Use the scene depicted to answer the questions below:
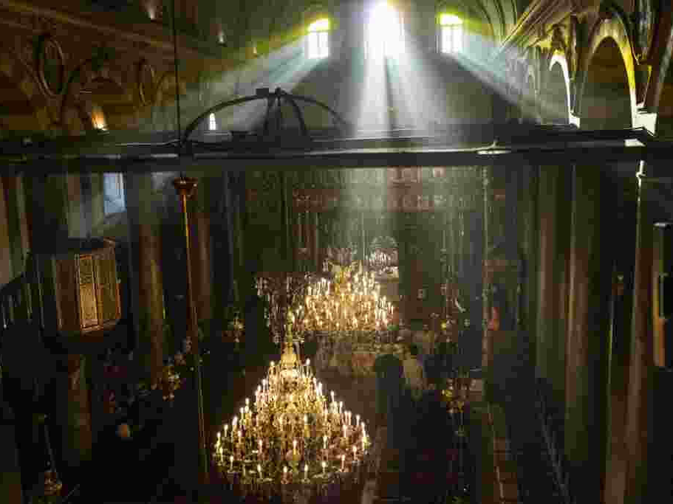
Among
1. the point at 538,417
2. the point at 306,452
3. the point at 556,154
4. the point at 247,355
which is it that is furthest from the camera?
the point at 247,355

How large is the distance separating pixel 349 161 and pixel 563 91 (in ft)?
27.7

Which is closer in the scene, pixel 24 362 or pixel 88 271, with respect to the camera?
pixel 88 271

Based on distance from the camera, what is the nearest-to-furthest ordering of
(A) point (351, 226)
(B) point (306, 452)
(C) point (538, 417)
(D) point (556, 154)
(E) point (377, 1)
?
(D) point (556, 154) → (B) point (306, 452) → (C) point (538, 417) → (A) point (351, 226) → (E) point (377, 1)

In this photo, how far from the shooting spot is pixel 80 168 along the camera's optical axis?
3.40 meters

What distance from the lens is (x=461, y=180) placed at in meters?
14.0

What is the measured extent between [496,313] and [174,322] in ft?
24.9

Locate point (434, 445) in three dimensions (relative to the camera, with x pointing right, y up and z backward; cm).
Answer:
(144, -285, -889)

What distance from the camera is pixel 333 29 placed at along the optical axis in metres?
20.1

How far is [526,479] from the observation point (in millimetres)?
8397

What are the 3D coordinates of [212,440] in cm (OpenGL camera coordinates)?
(-197, -300, -969)

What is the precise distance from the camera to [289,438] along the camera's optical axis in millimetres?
6374

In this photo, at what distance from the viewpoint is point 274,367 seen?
684 cm

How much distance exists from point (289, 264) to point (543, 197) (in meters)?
7.19

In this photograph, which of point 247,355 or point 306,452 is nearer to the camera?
point 306,452

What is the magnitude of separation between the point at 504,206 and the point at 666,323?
13981 millimetres

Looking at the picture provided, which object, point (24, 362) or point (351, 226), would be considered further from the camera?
point (351, 226)

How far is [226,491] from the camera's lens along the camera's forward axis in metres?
7.83

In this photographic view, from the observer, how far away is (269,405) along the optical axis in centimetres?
658

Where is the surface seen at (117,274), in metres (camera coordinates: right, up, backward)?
(-1.19, -0.12, -3.33)

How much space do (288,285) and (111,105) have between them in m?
4.72

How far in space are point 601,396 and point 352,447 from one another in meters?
3.79

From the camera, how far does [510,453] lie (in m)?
9.25
